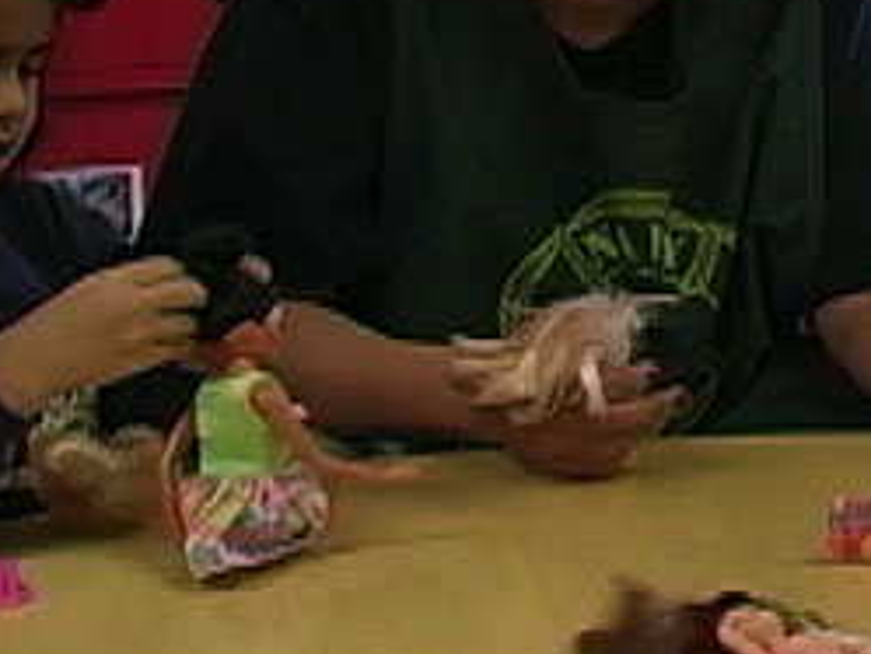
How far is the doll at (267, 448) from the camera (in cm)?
131.4
